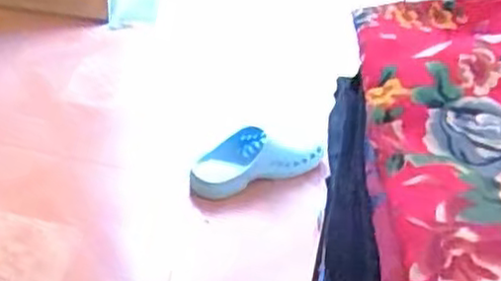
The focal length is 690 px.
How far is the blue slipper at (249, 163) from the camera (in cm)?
127.3
